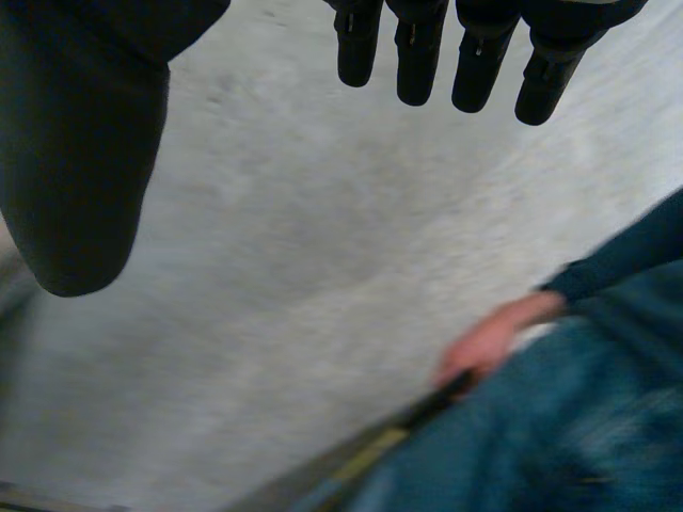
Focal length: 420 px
Is the spot at column 234, row 322 nearer than 470 millimetres to the camera or not? Answer yes or no.
=> no
Find the distance between the spot at column 414, row 384 and the camera. Tell me briefly.
=> It's 1061 millimetres away.
How much distance separates the camera from the spot at column 123, row 431? Tell me briefly.
=> Approximately 858 millimetres.
At what distance from the camera does the spot at column 362, row 328 appear? Tell me briefly.
=> It's roughly 912 millimetres from the lens.
Where along the depth axis is the spot at column 656, row 44, counting from the camera? Tell me briefly.
=> Roughly 777 millimetres.
Measured from the camera, is the spot at column 232, row 142 farther than the spot at column 258, row 292? Answer yes or no.
=> no
